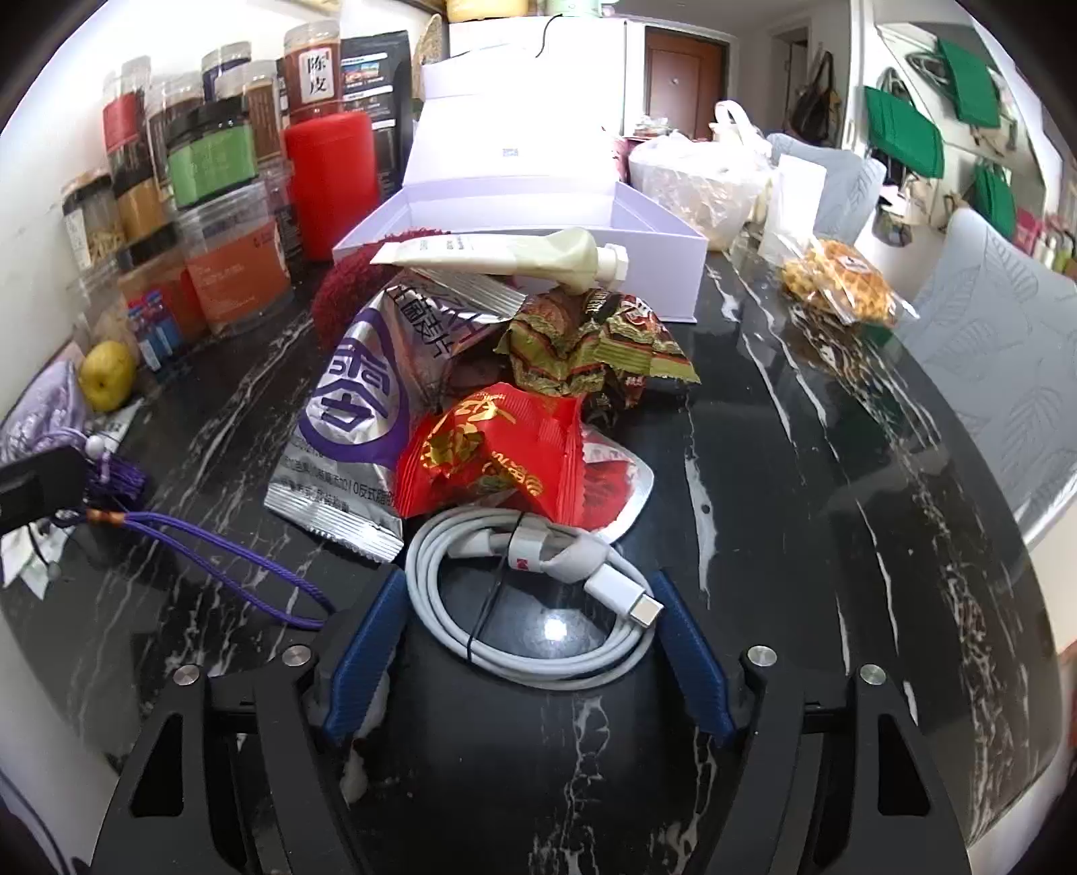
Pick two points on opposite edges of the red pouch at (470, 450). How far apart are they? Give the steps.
Physical size ≈ 5.6 cm
Endpoints: (406, 448), (582, 455)
Apparent size = √((582 - 406)² + (455 - 448)²) = 176 px
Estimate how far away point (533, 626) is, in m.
0.116
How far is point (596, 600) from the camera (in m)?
0.121
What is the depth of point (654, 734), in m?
0.091
